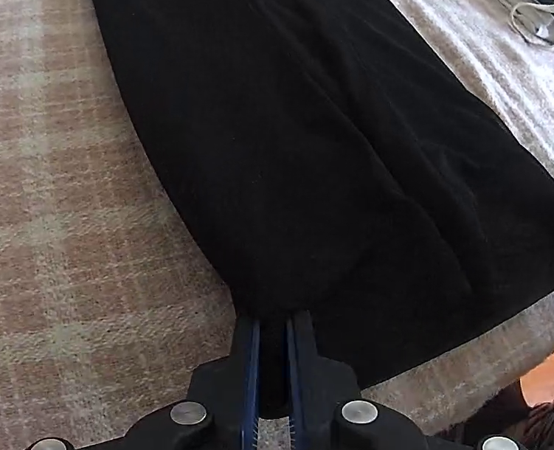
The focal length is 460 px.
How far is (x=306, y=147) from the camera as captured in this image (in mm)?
188

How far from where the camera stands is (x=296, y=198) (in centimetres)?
17.2

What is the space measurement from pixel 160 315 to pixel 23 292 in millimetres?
47

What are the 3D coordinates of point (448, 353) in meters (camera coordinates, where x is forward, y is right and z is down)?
(0.169, 0.069, 0.052)

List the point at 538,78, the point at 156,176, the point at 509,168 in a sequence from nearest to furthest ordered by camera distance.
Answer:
the point at 156,176, the point at 509,168, the point at 538,78

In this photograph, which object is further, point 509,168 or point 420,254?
point 509,168

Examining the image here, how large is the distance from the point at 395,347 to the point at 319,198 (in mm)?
63

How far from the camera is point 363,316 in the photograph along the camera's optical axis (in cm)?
15.7

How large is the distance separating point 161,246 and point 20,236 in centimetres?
5.0

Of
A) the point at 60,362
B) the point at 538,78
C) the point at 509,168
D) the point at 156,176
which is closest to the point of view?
the point at 60,362

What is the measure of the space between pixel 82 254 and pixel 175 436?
0.092 metres

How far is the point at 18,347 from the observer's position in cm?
12.5

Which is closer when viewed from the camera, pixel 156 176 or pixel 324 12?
pixel 156 176

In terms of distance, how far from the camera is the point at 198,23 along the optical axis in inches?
8.47

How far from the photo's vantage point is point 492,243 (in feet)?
0.643

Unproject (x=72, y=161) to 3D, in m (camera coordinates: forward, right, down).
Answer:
(0.158, -0.077, -0.024)

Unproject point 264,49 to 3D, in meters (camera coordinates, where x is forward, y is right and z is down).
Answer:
(0.216, -0.006, -0.087)

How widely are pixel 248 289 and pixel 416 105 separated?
14.7 centimetres

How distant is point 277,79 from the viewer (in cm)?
20.6

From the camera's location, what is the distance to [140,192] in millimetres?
162

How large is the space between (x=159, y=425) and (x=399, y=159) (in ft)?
0.516

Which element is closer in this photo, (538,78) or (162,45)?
(162,45)

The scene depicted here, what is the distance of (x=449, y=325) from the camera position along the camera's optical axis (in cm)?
16.7
